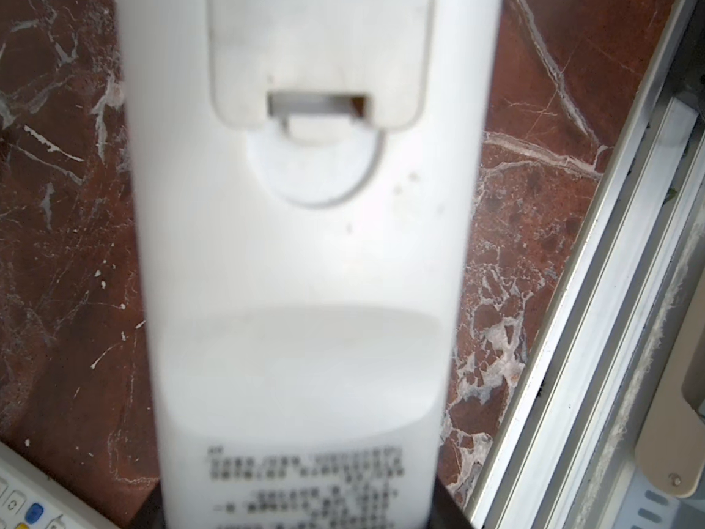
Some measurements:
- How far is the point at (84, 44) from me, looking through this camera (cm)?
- About 19.4 cm
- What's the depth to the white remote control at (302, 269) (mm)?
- About 56 mm
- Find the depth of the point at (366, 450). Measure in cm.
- About 6.8 cm
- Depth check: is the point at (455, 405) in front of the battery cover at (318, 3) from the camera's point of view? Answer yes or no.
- No
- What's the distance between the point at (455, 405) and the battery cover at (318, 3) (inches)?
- About 9.5 in
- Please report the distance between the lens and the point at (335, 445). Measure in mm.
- About 66 mm
